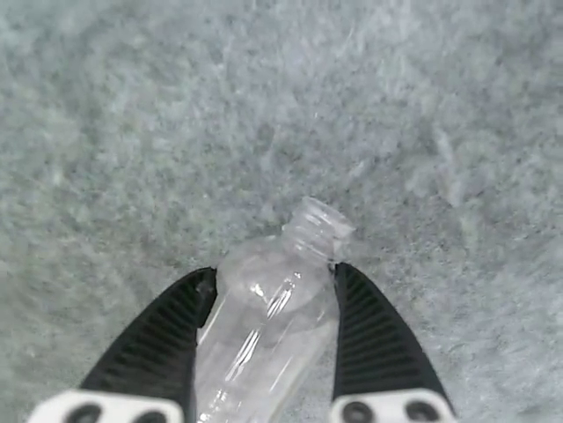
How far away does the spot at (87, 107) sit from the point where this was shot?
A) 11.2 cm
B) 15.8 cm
A
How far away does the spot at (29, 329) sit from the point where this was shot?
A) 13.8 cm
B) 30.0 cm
A
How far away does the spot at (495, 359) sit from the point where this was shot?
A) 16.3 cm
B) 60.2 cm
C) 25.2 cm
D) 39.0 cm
A
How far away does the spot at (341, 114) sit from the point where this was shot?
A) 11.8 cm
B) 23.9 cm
A
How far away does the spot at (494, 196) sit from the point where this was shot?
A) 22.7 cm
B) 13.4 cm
B
